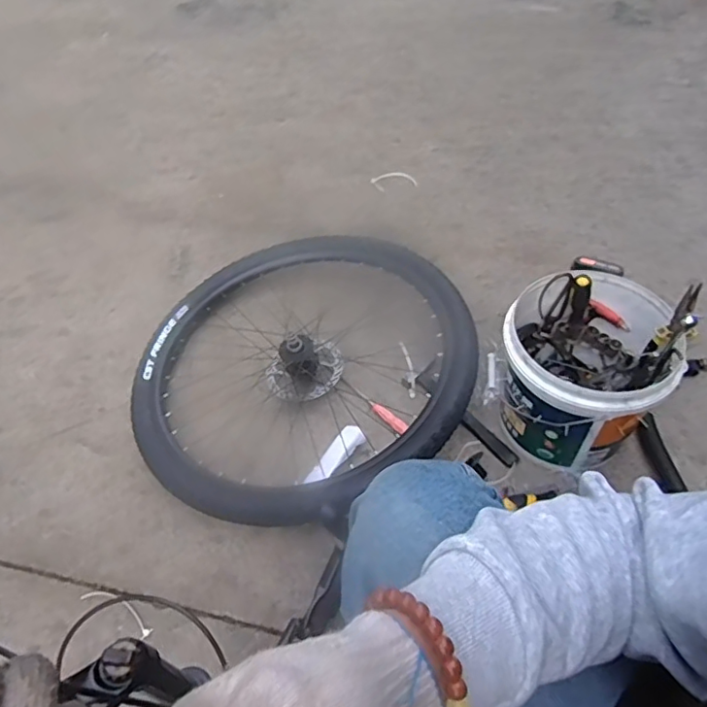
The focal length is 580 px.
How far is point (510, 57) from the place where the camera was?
2138mm

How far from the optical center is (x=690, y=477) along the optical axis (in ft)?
3.306

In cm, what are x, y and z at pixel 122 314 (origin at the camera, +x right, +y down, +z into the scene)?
(-52.7, -9.0, 132.1)

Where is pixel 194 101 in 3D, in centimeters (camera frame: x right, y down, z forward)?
(-53.9, -85.6, 196.4)

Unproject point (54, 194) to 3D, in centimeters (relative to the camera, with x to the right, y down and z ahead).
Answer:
(-84.7, -45.0, 163.9)

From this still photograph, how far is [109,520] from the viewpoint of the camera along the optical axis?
1021 millimetres

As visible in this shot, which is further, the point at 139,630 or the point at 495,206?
the point at 495,206

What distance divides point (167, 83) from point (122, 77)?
0.206m

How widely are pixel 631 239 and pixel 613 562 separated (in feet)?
4.236

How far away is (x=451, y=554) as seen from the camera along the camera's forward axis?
33.6 centimetres

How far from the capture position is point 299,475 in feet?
3.239

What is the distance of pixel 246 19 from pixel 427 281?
5.958 ft

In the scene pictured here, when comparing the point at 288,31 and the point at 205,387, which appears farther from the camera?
the point at 288,31

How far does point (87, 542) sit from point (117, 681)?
2.155 feet

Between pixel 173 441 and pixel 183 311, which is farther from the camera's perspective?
pixel 183 311

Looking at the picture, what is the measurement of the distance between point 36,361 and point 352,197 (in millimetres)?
874

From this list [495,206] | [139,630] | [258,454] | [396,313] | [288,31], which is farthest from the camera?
[288,31]

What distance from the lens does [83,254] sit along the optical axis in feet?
4.812

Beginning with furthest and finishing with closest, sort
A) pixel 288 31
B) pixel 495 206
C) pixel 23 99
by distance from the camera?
pixel 288 31
pixel 23 99
pixel 495 206

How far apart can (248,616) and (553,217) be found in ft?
3.881

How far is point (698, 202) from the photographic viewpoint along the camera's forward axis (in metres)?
1.502

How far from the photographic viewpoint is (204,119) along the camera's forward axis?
1.894 meters

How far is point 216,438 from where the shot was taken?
3.545 feet
